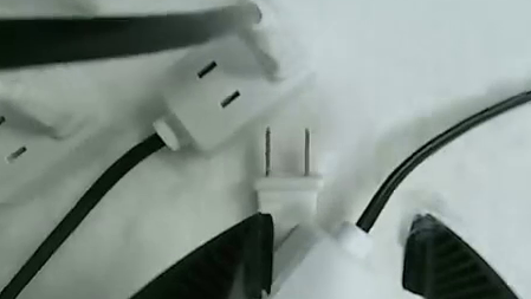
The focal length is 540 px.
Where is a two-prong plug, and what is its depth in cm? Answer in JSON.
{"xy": [287, 199], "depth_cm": 17.8}
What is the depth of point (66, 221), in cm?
18.5
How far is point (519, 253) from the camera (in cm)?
17.9
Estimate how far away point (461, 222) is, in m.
0.181
